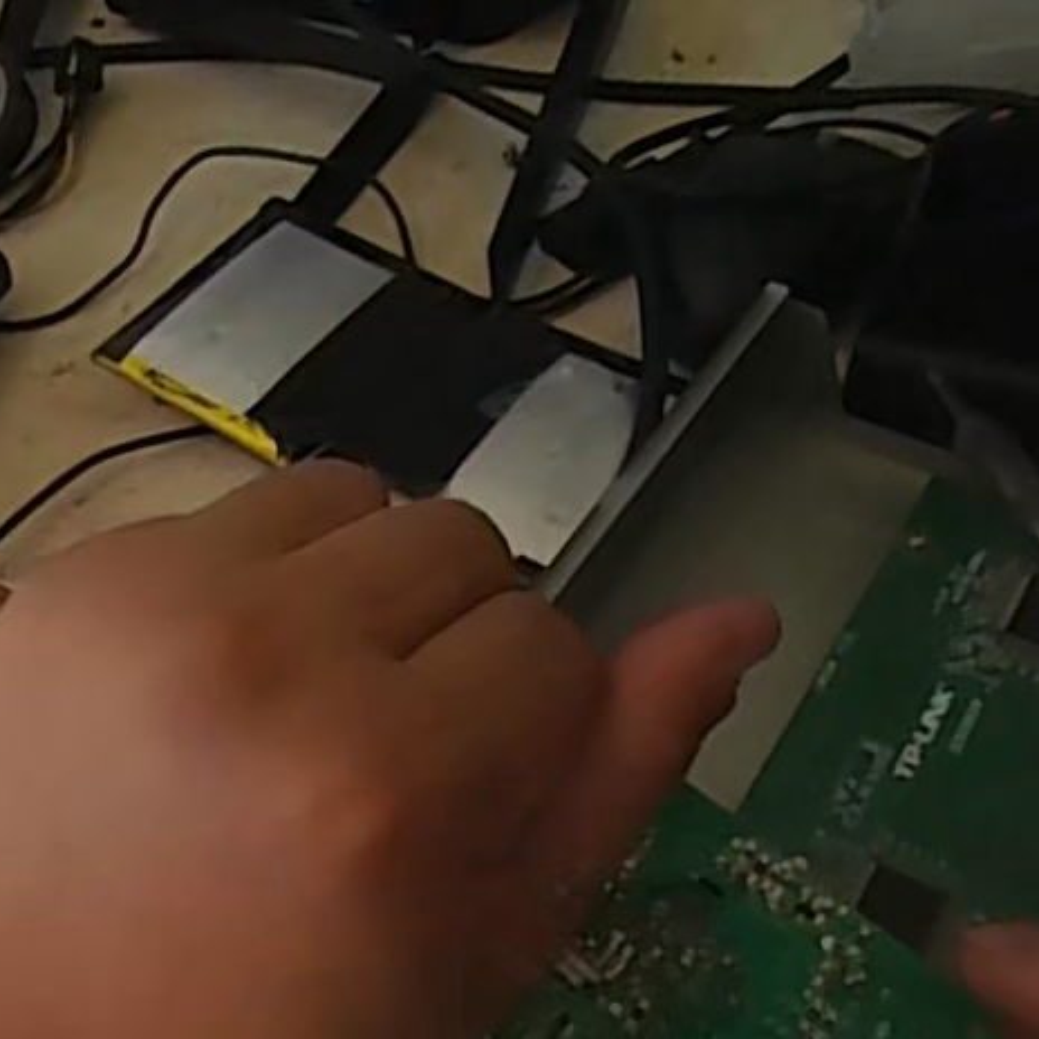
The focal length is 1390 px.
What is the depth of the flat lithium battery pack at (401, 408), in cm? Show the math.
Edge pixels: (162, 294), (604, 493)
Physical span ≈ 13.2 cm
Apparent span = sqrt((604 - 162)^2 + (493 - 294)^2) = 485 px
Distance = focal length * physical span / apparent span = 1390 * 13.2 / 485 = 37.8 cm
